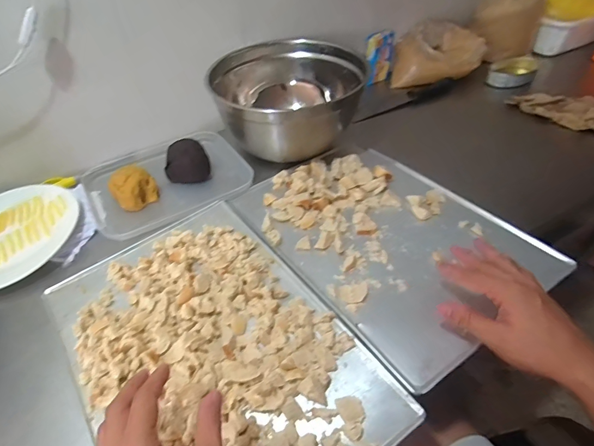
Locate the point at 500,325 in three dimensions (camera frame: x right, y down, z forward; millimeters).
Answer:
(215, 110, 412)

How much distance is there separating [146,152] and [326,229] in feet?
1.478

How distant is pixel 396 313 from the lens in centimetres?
50.3

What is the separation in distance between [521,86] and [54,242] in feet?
3.833

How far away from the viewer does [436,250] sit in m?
0.579

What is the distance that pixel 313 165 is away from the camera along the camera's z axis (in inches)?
29.29

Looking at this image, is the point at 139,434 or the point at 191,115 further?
the point at 191,115

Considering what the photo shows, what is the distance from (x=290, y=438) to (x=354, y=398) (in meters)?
0.088

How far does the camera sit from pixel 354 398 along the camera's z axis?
0.425m

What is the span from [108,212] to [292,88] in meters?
0.470

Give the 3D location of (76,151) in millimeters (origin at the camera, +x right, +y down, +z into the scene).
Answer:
(-462, -149, 726)

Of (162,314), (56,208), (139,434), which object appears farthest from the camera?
(56,208)

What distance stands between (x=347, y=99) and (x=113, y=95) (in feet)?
1.497

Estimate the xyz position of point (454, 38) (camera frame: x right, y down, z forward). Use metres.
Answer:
(0.412, -0.486, 1.051)

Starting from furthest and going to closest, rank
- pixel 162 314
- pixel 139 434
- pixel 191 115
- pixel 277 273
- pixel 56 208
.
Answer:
1. pixel 191 115
2. pixel 56 208
3. pixel 277 273
4. pixel 162 314
5. pixel 139 434

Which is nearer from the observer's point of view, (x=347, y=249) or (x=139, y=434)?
(x=139, y=434)

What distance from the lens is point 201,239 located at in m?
0.581

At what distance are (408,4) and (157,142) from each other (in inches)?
49.47

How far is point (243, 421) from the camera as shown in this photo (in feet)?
1.291

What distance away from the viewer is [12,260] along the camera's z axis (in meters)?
0.570

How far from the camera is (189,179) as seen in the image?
72.1 centimetres

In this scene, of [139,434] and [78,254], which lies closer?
[139,434]

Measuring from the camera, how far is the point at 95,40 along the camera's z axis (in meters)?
0.646
